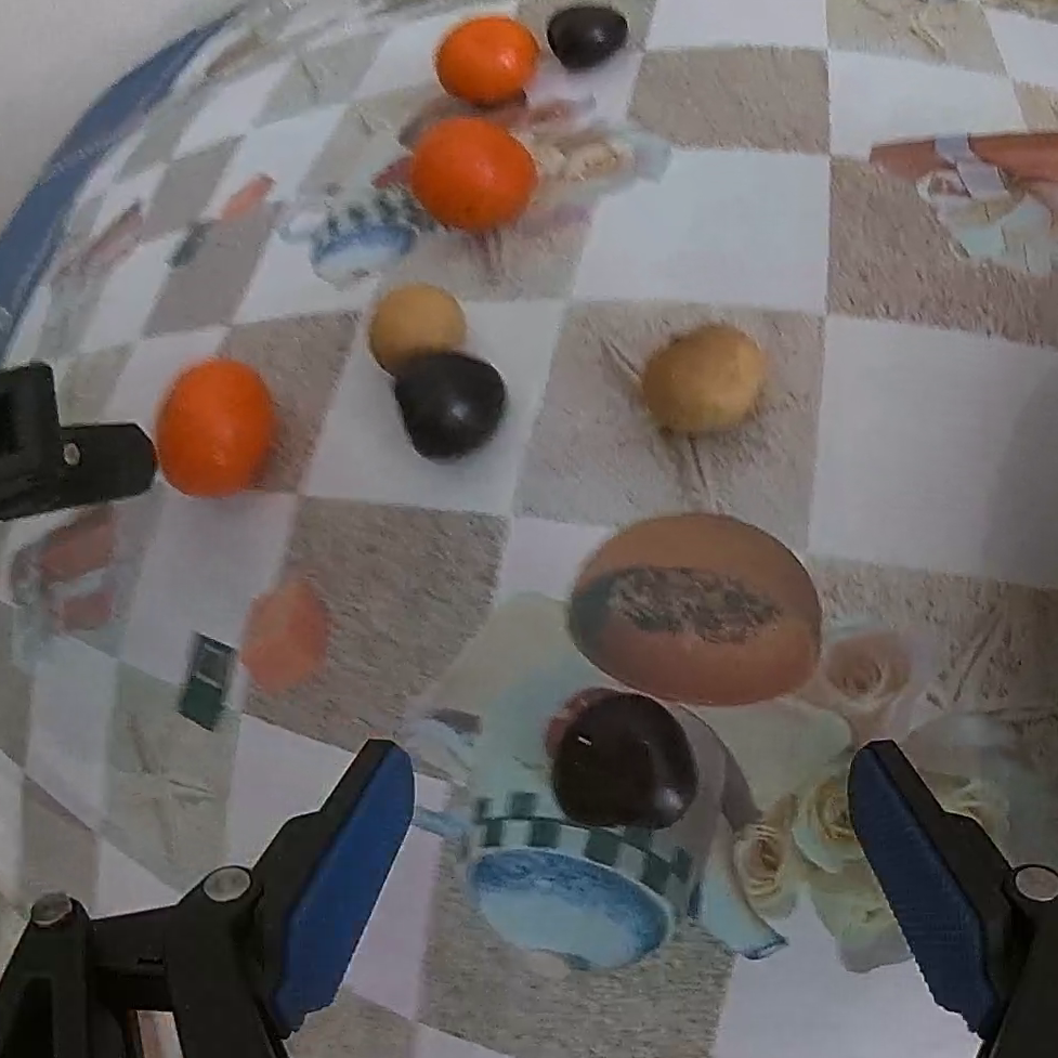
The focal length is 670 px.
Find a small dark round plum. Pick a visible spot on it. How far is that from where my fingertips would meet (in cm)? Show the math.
Where the fingertips would meet: at (632, 756), depth ≈ 12.9 cm
Small dark round plum: at (452, 397), depth ≈ 14.3 cm
Forward = object depth - fingertip depth = 14.3 - 12.9 = 1.4 cm
Right of the fingertips ≈ -4.0 cm
Down from the fingertips ≈ -7.6 cm
Total distance = √(forward² + right² + down²) = √(1.4² + (-4.0)² + (-7.6)²) = 8.7 cm
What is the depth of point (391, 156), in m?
0.201
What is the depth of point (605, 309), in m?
0.161
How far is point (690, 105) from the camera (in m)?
0.176
